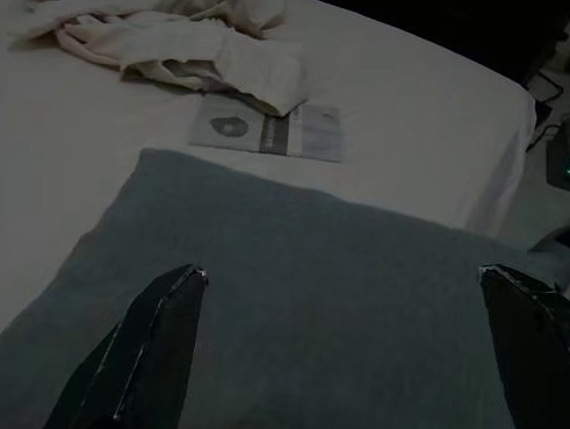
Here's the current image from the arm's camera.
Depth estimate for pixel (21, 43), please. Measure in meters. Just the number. 0.786
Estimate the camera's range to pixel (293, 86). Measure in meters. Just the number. 0.720
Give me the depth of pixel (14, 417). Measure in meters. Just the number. 0.272
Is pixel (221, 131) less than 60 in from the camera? Yes.
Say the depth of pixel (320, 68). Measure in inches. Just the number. 32.9
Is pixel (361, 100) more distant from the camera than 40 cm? Yes.
